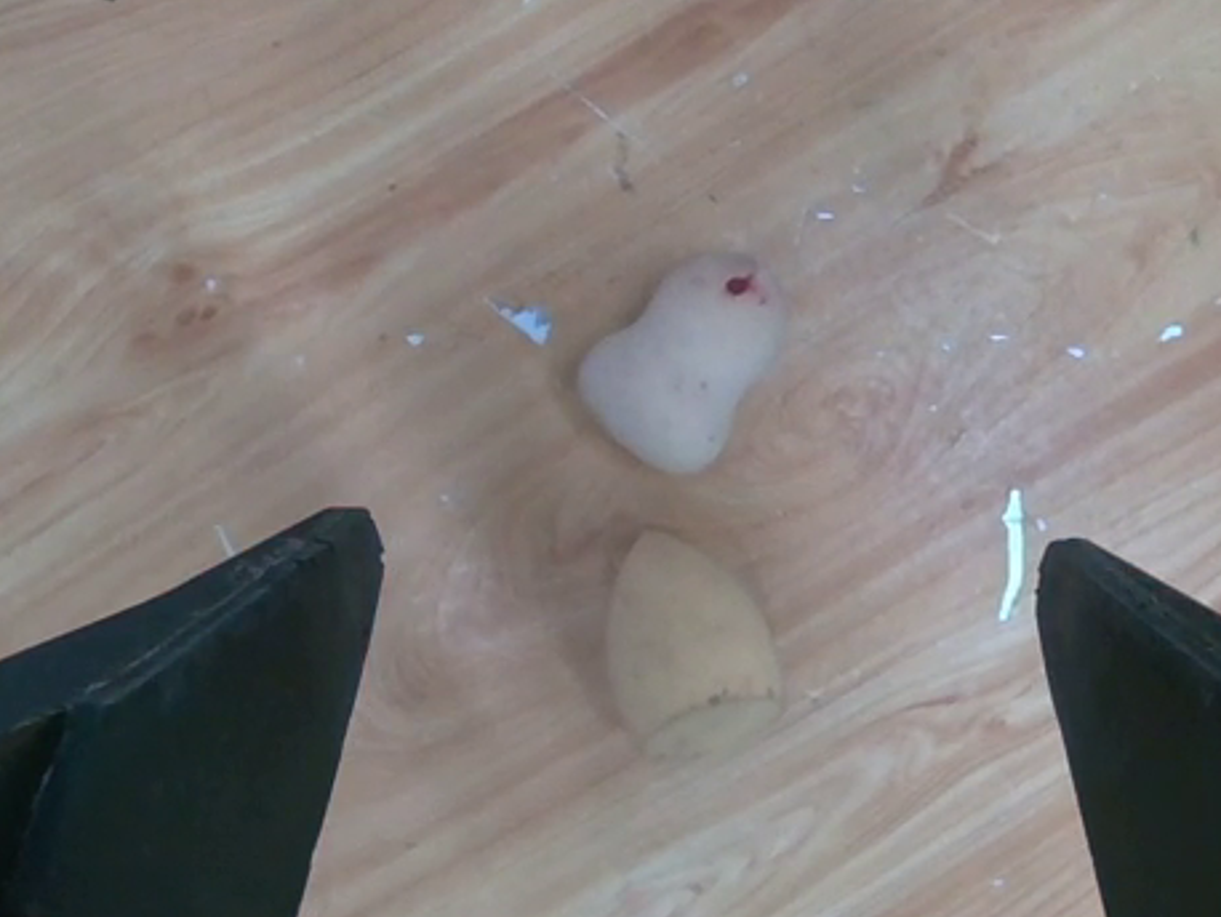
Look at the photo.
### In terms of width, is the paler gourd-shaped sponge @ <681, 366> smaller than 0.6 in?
No.

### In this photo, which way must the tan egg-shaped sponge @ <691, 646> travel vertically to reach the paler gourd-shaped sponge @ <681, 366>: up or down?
Up.

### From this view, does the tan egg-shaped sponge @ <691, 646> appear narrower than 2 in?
Yes.

